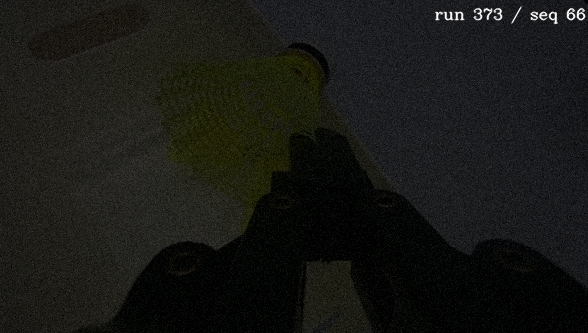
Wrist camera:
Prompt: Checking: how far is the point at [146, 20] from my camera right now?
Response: The z-distance from the camera to the point at [146, 20] is 23.7 cm.

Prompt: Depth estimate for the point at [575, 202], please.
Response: From the viewpoint of this photo, the point at [575, 202] is 31.6 cm away.

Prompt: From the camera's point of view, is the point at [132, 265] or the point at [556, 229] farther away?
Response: Of the point at [556, 229] and the point at [132, 265], the camera is farther from the point at [556, 229].

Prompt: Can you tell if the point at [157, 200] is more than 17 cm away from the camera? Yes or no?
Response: yes

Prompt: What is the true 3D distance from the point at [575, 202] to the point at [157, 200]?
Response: Measured in 3D, the distance from the point at [575, 202] to the point at [157, 200] is 42.5 cm.

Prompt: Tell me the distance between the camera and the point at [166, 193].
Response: The range from the camera to the point at [166, 193] is 27.6 cm.

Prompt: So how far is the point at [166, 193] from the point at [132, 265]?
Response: The actual distance between the point at [166, 193] and the point at [132, 265] is close to 6.6 cm.

